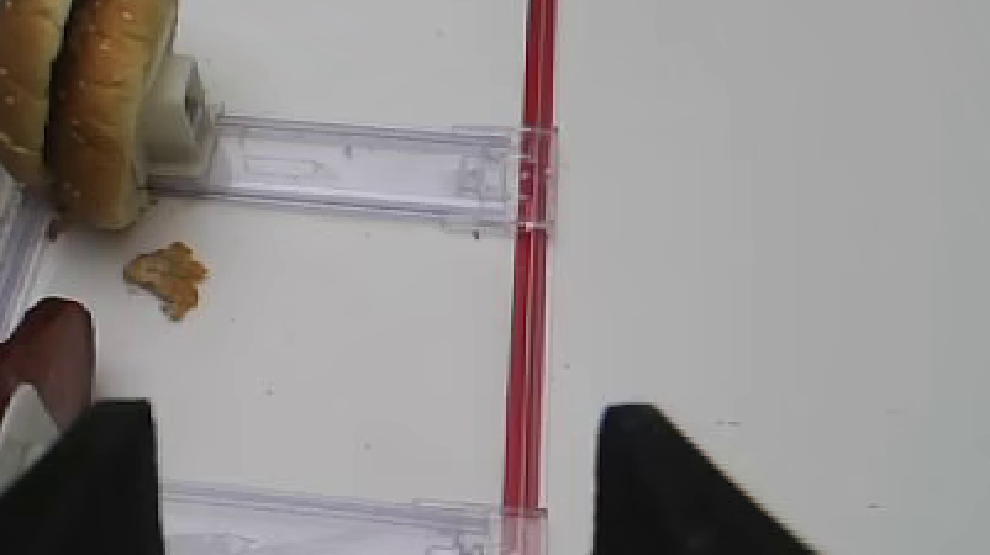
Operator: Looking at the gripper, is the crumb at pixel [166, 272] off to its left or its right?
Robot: left
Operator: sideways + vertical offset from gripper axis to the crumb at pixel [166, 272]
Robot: 6.5 cm to the left / 9.8 cm down
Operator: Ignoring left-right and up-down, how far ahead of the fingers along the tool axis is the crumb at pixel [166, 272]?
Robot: 24.2 cm
